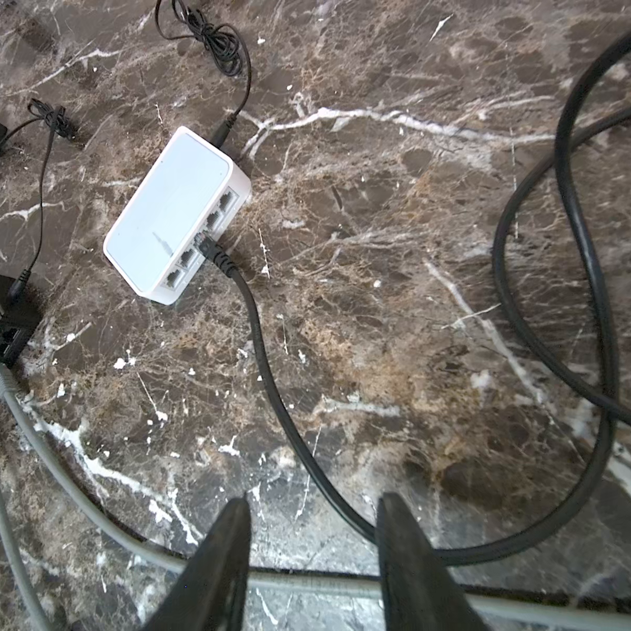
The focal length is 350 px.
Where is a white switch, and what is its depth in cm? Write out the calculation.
Pixel: (176, 213)
Endpoints: (129, 285), (221, 151)
Apparent size = √((221 - 129)² + (285 - 151)²) = 163 px
Real size ≈ 10.4 cm
Depth = focal length × real size / apparent size = 350 × 10.4 / 163 = 22.3 cm
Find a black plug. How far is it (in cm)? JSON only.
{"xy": [211, 251], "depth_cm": 22.6}
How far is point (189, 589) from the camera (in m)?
0.063
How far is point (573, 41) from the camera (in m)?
0.181
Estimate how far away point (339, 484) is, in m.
0.178
